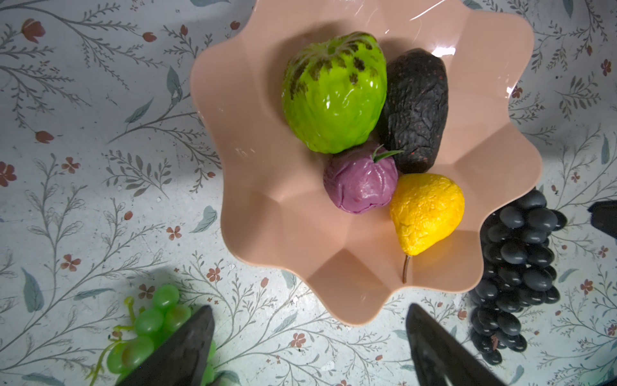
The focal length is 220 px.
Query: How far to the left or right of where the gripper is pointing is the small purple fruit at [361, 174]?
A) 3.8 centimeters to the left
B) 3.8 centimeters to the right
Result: B) 3.8 centimeters to the right
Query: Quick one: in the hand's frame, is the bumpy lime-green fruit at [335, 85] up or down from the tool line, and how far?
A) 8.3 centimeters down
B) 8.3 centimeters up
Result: B) 8.3 centimeters up
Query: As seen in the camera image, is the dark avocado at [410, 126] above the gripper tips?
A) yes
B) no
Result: A) yes
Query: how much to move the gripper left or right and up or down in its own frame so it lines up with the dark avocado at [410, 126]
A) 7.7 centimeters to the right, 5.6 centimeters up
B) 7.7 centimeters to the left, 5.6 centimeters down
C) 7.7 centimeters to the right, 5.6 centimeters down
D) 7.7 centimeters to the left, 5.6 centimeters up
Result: A) 7.7 centimeters to the right, 5.6 centimeters up
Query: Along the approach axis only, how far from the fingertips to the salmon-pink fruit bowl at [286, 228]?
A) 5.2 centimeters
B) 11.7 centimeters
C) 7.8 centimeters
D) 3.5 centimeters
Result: C) 7.8 centimeters
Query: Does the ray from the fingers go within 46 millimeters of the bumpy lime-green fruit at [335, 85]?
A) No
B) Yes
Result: A) No
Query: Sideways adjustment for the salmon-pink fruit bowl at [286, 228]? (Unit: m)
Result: 0.017 meters to the left
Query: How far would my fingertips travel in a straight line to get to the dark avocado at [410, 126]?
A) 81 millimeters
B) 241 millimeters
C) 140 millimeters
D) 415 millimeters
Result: C) 140 millimeters
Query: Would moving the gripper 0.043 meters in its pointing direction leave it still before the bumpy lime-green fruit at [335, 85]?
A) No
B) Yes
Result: B) Yes
